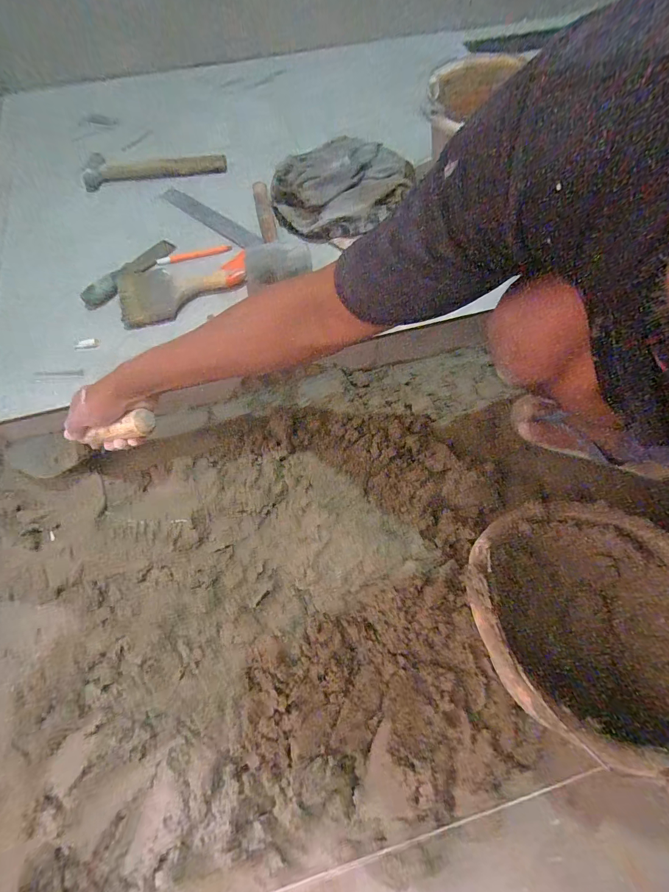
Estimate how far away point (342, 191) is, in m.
0.65
